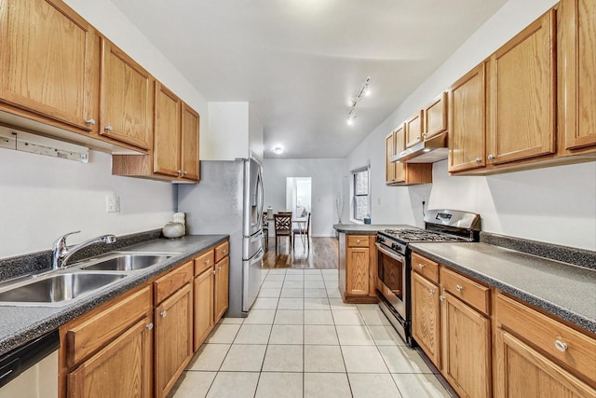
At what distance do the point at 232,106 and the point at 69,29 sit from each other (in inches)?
89.9

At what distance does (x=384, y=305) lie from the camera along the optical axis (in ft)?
8.47

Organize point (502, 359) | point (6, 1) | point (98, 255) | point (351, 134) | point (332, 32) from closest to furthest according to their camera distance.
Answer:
point (6, 1)
point (502, 359)
point (98, 255)
point (332, 32)
point (351, 134)

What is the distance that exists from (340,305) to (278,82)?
8.61 ft

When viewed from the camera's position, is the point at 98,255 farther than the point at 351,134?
No

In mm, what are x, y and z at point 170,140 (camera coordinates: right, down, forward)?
(-1048, -484, 2074)

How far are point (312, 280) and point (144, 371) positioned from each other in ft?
9.12

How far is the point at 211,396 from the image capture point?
1.57 metres

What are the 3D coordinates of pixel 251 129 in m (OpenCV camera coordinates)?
(-0.65, -0.99, 3.56)

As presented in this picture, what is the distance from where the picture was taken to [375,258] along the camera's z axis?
2.88 meters

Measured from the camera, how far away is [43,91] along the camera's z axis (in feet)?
3.33

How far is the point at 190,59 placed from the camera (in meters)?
2.36

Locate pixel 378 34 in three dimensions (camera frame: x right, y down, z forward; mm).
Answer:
(632, -1293, 1974)

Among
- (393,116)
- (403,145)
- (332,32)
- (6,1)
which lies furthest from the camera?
(393,116)

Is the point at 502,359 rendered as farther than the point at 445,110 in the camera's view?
No

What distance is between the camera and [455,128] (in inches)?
75.2

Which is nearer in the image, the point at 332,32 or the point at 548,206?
the point at 548,206

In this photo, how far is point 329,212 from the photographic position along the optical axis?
7.95m

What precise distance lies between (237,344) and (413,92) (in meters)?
3.28

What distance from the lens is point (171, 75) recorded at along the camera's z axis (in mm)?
2477

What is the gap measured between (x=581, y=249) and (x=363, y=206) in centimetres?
519

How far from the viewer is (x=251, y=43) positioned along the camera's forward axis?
2.09 m

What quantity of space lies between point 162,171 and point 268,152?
5.21 meters
